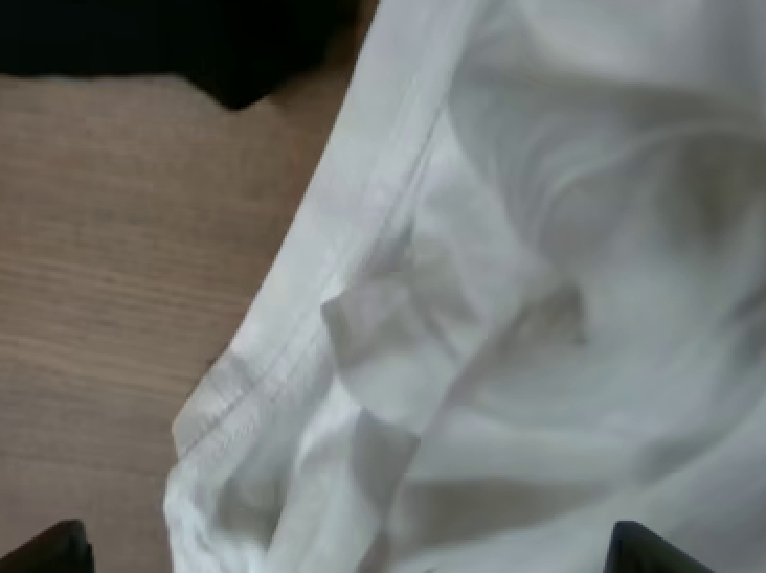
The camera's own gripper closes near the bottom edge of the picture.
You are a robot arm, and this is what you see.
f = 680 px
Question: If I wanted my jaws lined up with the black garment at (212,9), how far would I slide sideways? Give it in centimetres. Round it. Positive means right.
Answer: -2

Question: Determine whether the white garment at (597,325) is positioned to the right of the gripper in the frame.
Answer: Yes.

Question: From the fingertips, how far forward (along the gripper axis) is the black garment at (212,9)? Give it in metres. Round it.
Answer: 0.05

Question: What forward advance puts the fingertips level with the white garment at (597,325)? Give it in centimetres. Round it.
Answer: 5

